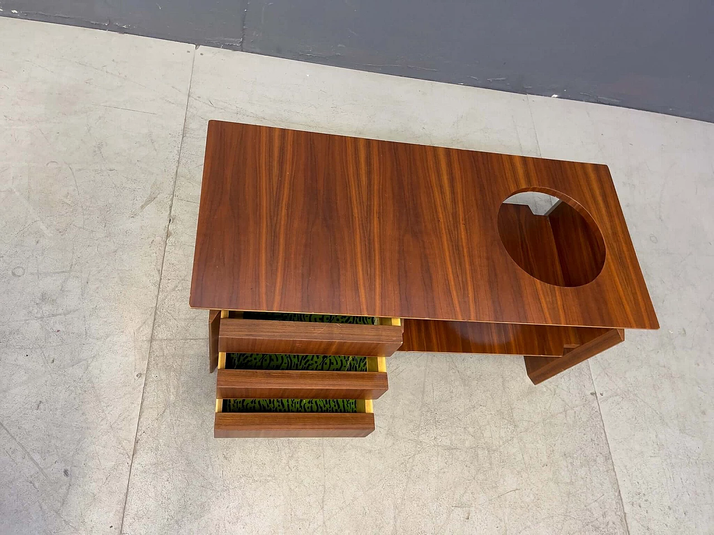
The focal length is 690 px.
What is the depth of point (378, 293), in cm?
187.7
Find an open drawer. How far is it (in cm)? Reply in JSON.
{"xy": [301, 334], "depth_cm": 186.5}
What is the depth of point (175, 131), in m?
2.705
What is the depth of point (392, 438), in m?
2.305
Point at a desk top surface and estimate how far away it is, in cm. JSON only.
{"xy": [393, 231], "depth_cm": 199.1}
